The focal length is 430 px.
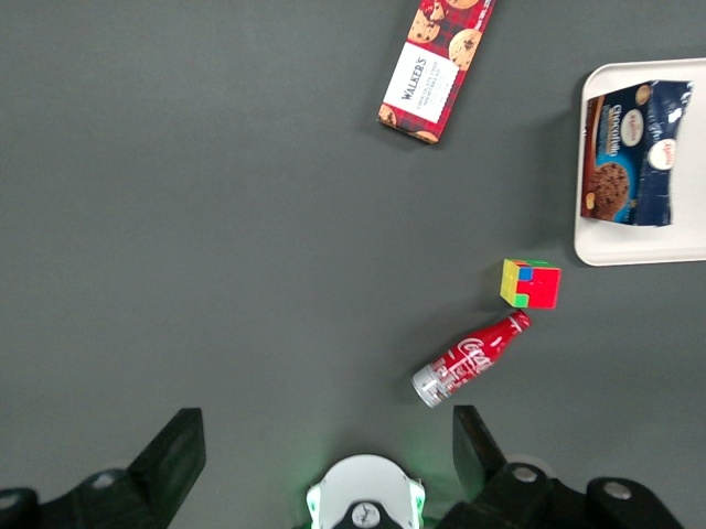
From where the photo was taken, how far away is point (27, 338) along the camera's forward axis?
2.051 feet

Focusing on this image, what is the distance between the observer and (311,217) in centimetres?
58.3

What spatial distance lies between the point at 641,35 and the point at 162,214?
65.3 cm

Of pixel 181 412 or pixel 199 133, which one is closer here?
pixel 181 412

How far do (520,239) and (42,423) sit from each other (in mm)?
766

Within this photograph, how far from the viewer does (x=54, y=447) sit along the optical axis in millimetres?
666

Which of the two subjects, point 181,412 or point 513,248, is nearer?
point 181,412

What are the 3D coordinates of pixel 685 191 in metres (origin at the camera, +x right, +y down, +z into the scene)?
(0.434, -0.104, 0.561)

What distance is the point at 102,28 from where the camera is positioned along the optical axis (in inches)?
20.64

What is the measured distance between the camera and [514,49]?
1.737ft

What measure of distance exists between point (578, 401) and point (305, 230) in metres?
0.480

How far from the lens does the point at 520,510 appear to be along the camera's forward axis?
3.53 inches

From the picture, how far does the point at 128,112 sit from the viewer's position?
0.548m

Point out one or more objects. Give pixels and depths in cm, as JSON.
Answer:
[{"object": "cookie box", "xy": [631, 153], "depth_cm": 46.0}, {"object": "tray", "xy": [617, 249], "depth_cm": 58.4}]

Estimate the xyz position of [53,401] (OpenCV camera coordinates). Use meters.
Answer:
(-0.462, 0.201, 0.649)

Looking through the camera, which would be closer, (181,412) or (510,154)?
(181,412)

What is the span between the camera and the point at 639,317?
0.609 m

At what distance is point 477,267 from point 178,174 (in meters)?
0.426
